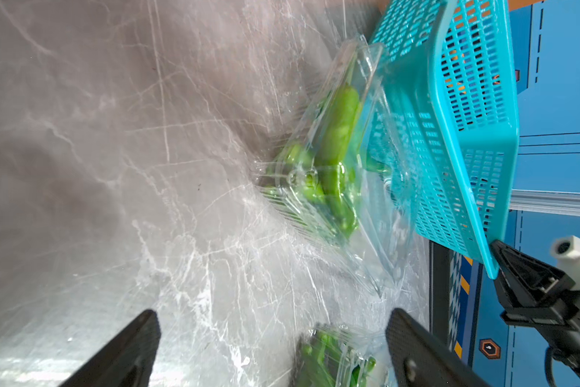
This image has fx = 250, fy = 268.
From fingertips to the teal basket near <442, 31>, what's the distance in inches? Reply in plain English. -> Measured from the fingertips, the teal basket near <442, 31> is 9.1 in away.
